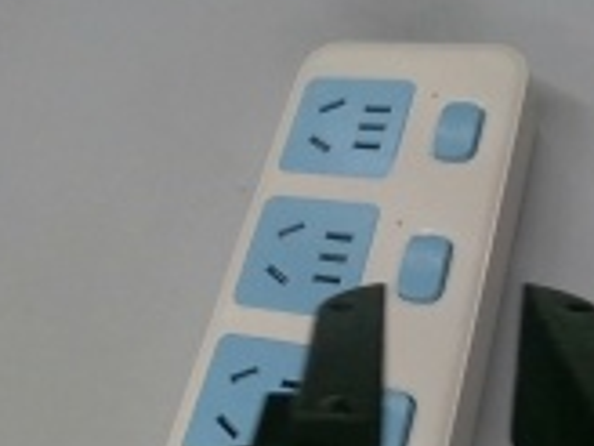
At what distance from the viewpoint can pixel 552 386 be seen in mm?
87

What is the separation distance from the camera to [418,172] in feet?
0.694

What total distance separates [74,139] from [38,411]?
0.349 feet

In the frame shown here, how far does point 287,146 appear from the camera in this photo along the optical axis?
0.757 ft

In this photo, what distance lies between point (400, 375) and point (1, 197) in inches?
7.30

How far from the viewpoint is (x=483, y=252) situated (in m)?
0.194

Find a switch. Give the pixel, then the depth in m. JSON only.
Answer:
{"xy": [429, 262], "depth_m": 0.195}

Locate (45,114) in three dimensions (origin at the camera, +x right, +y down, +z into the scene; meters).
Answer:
(-0.096, -0.041, 0.320)

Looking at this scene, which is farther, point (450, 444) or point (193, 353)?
point (193, 353)

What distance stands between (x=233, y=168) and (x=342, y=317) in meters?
0.170

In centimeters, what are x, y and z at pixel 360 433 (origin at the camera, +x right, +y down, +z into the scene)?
(0.6, 2.1, 7.6)

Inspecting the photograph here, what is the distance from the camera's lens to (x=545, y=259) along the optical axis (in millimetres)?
217

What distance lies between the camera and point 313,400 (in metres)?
0.080

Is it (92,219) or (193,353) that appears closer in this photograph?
(193,353)

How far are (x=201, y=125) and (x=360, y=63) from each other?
0.074m

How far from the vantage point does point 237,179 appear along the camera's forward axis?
0.269 meters

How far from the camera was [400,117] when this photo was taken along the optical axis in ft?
0.731

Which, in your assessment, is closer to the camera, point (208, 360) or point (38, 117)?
point (208, 360)

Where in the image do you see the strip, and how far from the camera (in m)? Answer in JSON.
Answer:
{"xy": [421, 371], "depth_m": 0.183}
